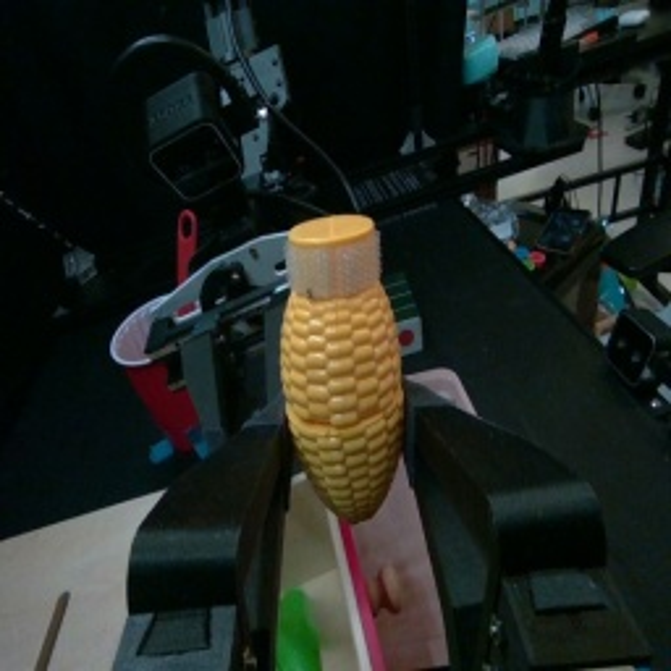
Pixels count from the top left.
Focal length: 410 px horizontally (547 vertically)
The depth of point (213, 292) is 23.6 centimeters.
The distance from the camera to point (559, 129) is 70.8 centimeters.
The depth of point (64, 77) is 68.6 centimeters.
